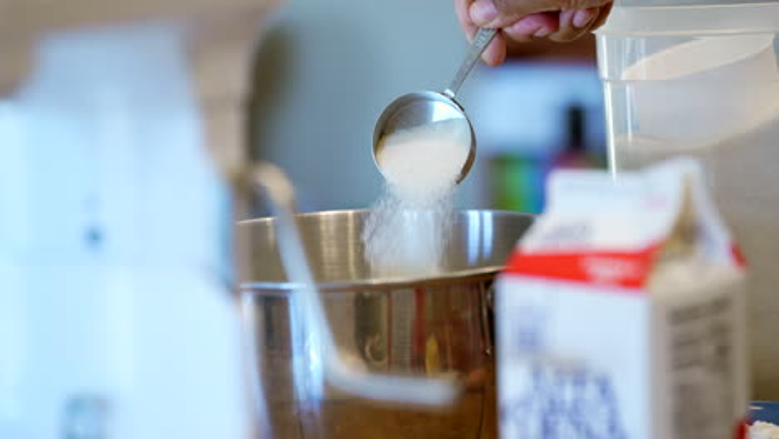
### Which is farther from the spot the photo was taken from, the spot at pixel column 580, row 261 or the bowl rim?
The bowl rim

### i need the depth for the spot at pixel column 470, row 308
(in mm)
1132 millimeters

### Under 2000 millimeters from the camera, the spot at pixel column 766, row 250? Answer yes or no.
Yes

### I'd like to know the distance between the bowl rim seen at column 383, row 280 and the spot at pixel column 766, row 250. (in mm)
496 millimeters

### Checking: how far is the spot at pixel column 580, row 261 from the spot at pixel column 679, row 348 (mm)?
75 millimeters

